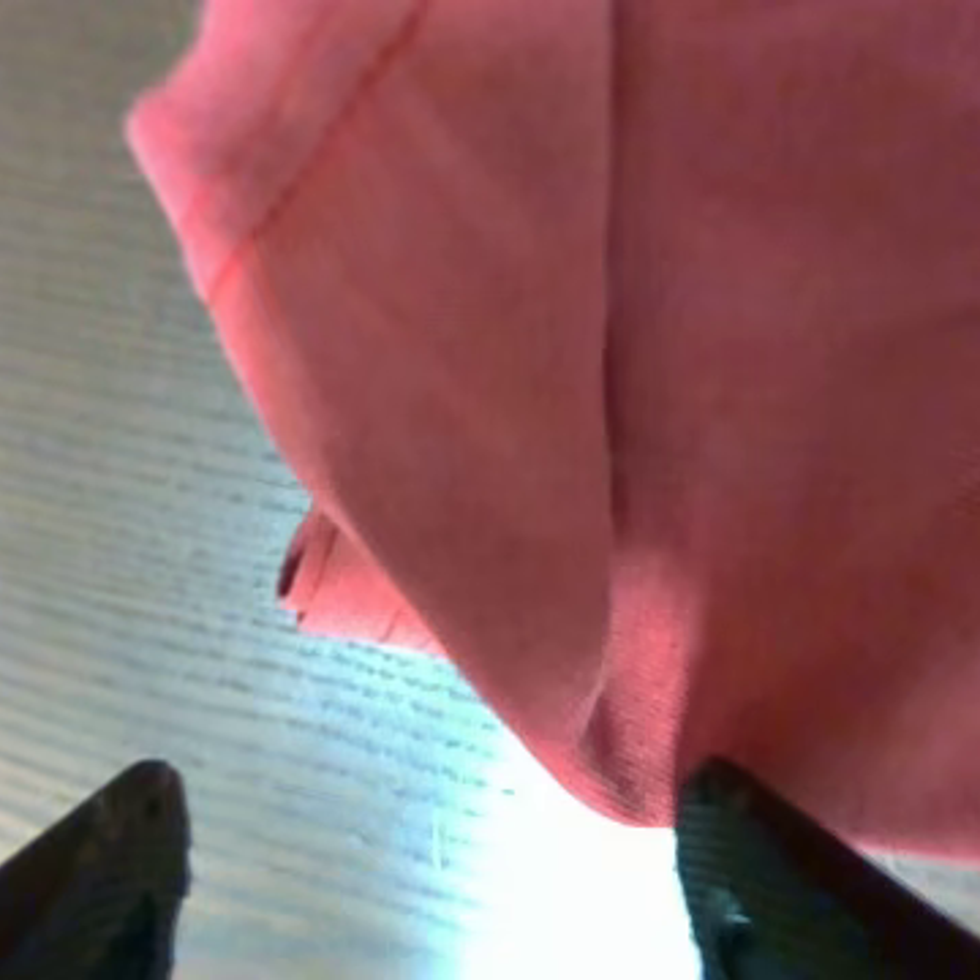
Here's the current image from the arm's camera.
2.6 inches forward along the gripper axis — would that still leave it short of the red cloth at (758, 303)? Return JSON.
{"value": false}
